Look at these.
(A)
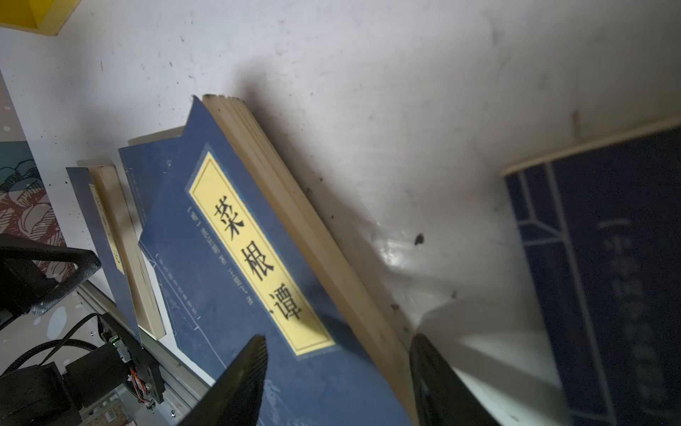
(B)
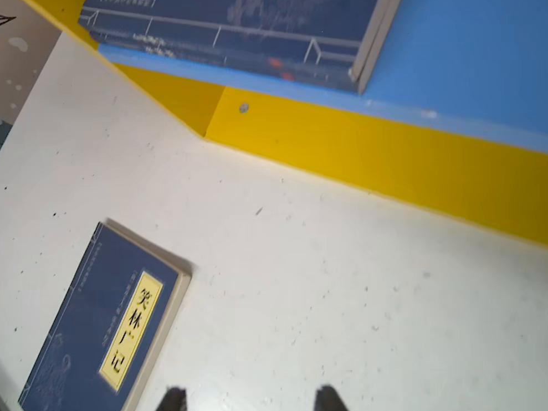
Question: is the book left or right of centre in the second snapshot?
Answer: left

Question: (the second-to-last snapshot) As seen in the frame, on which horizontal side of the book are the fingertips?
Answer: left

